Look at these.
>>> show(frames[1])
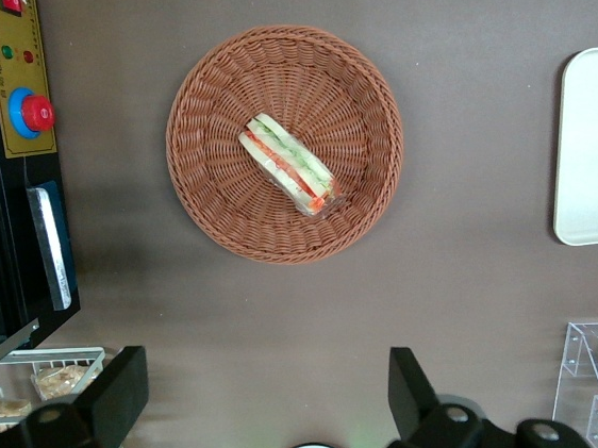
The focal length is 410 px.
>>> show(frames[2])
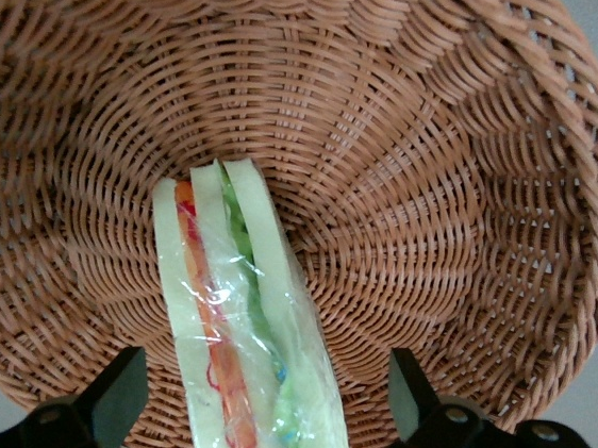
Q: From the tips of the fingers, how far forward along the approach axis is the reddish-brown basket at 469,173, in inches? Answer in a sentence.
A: The reddish-brown basket at 469,173 is 1.4 in ahead.
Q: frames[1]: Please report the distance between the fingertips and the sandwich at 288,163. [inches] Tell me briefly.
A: 13.4 in.
